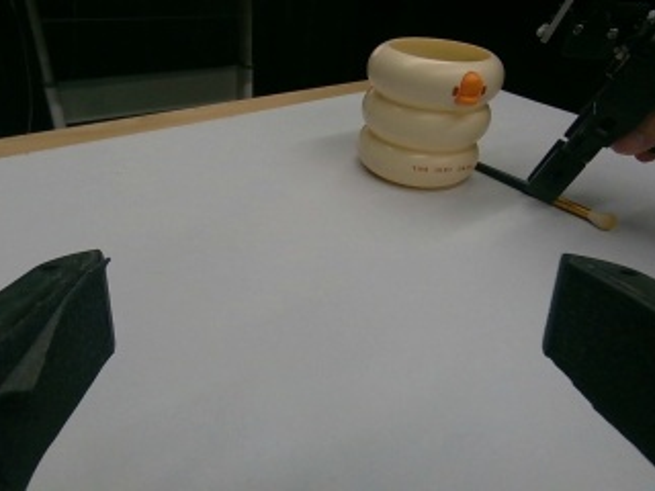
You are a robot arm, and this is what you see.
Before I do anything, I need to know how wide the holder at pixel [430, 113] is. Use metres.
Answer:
0.095 metres
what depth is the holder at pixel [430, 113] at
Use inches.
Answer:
12.9 inches
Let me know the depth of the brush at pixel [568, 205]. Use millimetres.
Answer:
347 millimetres
